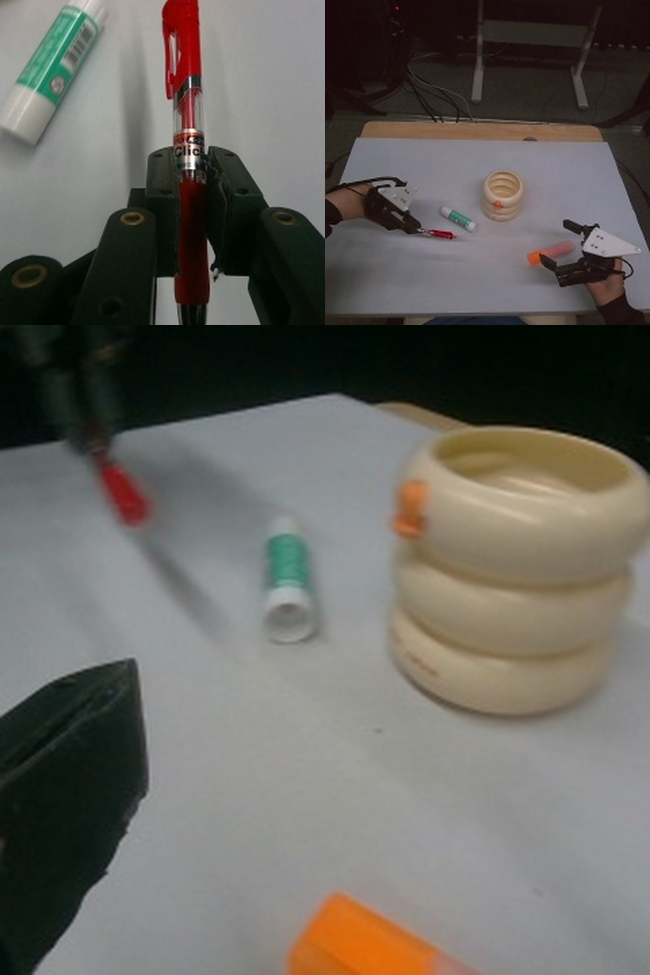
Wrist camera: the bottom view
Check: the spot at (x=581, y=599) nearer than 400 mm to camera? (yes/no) Yes
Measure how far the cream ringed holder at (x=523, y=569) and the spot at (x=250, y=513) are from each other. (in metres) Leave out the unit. 0.258
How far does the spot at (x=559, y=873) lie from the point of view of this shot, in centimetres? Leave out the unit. 19.2
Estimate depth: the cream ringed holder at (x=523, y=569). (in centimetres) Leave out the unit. 20.4
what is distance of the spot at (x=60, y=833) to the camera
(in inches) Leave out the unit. 2.7
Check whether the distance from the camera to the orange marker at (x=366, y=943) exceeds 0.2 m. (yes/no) No
